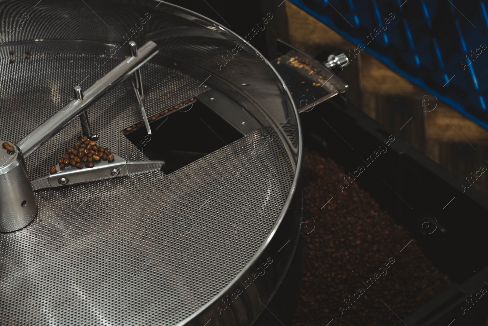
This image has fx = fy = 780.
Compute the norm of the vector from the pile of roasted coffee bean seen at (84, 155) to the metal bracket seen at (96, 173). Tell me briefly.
The distance is about 3.0 cm.
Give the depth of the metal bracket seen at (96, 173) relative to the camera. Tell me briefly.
Looks like 106.9 cm.
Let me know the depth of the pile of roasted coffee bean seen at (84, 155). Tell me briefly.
Estimated at 106.1 cm.
